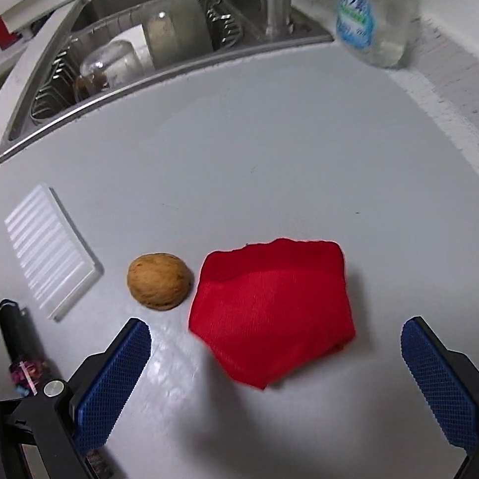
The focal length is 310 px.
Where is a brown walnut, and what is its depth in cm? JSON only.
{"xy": [159, 281], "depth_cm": 14.5}
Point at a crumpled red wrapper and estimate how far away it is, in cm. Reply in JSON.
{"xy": [275, 306], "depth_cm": 11.1}
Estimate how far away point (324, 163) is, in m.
0.194
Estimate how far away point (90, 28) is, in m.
0.386
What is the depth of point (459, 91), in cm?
20.6
